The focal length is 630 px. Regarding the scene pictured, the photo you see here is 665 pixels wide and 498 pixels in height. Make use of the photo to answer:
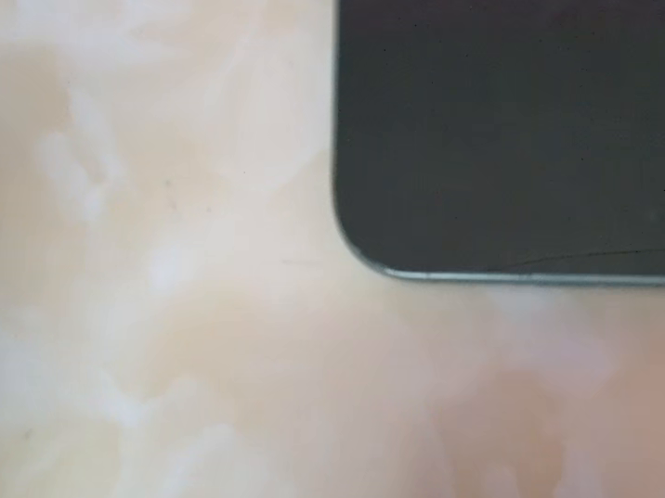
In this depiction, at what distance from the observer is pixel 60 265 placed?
121mm

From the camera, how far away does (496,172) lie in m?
0.091

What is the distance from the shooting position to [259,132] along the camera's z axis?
4.43 inches

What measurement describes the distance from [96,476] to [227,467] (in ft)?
0.073

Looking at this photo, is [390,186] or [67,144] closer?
[390,186]

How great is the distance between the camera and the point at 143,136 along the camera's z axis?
0.391ft

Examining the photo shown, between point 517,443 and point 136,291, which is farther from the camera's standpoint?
point 136,291

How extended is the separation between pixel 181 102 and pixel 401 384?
0.056 m

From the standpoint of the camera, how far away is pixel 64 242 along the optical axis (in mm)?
121

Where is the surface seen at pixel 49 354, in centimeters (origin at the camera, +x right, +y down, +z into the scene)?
(-4.4, 1.8, 12.0)

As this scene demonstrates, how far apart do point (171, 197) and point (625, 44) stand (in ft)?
0.245

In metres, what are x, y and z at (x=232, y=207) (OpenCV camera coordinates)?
(-0.014, -0.005, 0.112)

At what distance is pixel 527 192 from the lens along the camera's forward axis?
8.9cm

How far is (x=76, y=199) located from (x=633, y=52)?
0.091 meters

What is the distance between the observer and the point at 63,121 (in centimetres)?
12.4

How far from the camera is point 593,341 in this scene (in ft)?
0.292

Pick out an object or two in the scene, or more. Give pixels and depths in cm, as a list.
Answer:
- grey-edged flat phone (575, 46): 8.9 cm
